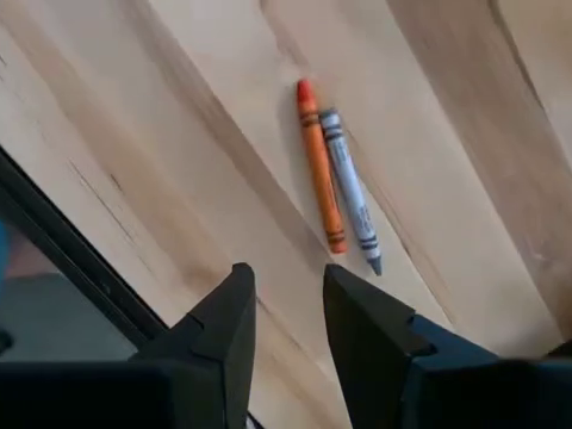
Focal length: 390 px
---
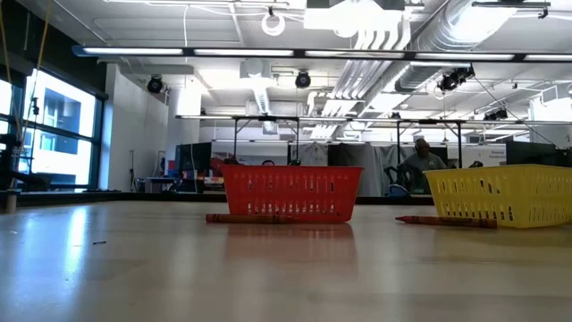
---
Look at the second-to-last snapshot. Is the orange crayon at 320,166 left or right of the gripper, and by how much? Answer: right: 1.9 cm
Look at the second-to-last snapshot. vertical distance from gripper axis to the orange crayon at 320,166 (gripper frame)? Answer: up: 1.2 cm
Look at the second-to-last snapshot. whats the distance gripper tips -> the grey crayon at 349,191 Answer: 9.4 cm
